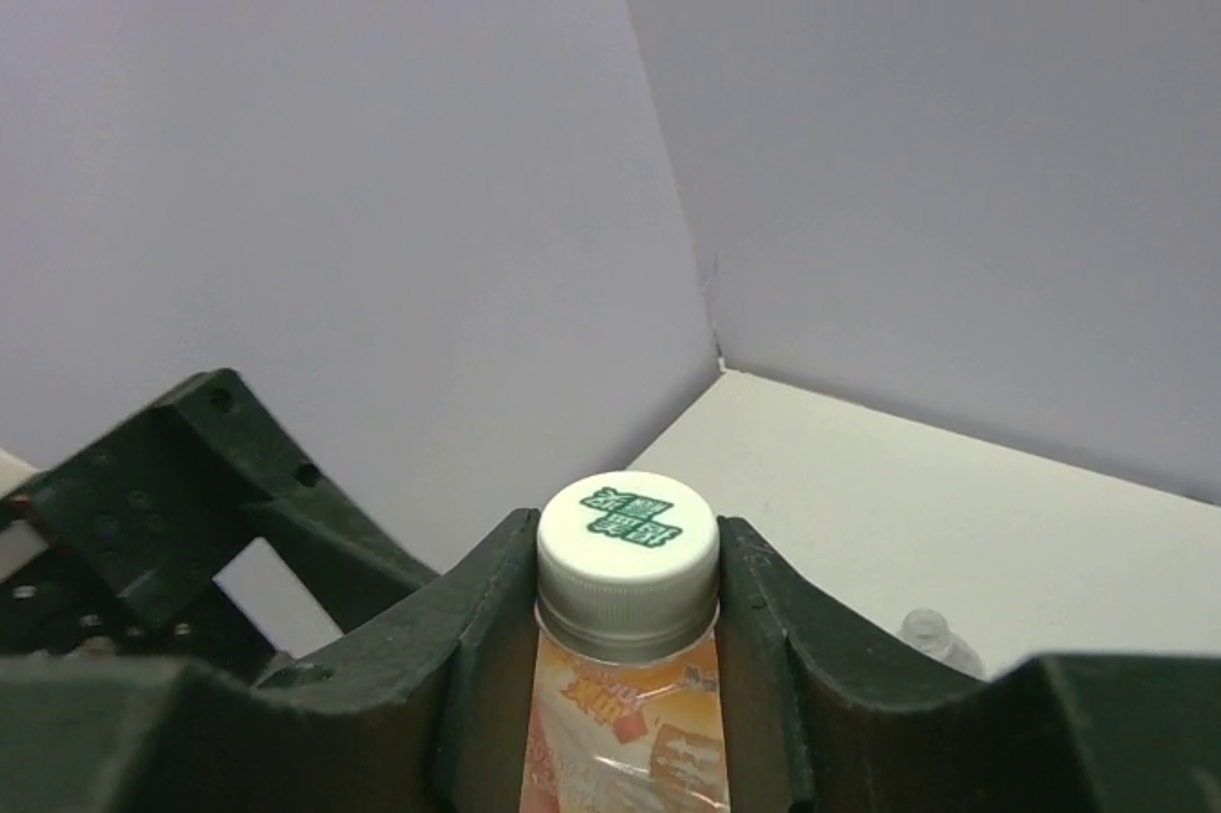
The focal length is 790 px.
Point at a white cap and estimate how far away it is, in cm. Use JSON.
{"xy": [628, 523], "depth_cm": 12.5}
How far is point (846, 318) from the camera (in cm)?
88.1
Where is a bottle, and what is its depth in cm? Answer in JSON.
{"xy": [623, 788], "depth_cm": 14.1}
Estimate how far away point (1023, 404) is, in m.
0.798
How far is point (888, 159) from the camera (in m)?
0.721
